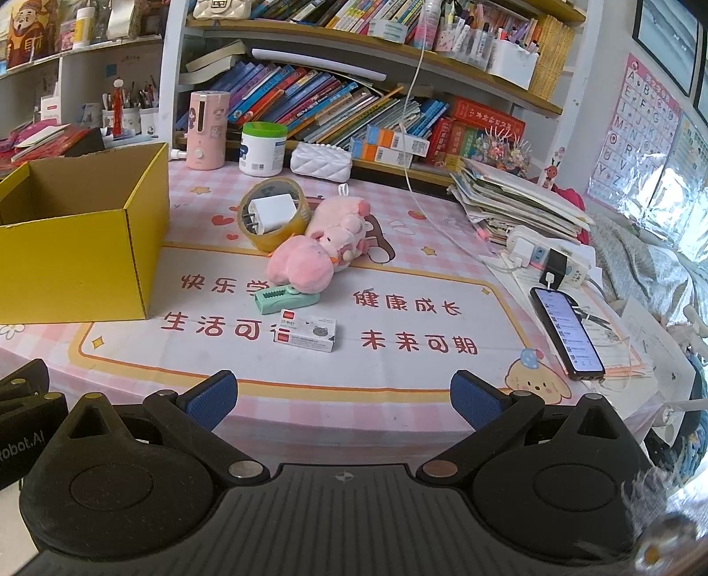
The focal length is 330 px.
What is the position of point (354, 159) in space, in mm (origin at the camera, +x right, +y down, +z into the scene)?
(28, -303, 703)

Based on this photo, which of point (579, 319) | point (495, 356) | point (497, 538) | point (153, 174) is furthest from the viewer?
point (579, 319)

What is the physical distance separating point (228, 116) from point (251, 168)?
220mm

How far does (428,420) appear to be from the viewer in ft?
0.863

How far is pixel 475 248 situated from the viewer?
556 millimetres

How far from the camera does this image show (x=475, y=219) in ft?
1.937

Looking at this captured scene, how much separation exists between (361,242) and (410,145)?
1.360 ft

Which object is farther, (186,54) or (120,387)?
(186,54)

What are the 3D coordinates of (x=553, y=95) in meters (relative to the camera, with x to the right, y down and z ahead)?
(0.550, -0.516, 0.612)

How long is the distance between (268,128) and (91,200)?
375 mm

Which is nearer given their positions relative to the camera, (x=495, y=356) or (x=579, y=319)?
(x=495, y=356)

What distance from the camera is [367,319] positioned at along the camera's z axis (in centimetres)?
35.0

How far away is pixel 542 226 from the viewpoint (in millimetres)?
554

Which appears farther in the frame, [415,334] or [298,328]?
[415,334]

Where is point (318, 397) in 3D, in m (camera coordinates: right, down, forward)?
(-0.019, 0.085, 0.263)

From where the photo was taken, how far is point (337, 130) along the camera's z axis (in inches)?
28.03

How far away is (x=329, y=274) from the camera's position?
324mm

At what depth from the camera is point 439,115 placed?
0.693m

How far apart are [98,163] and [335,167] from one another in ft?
1.430

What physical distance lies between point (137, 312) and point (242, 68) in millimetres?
640

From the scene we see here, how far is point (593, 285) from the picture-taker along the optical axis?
0.525 m

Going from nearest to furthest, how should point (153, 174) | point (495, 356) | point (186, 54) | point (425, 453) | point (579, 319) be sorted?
point (425, 453) < point (153, 174) < point (495, 356) < point (579, 319) < point (186, 54)

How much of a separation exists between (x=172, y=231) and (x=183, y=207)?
8.1 centimetres
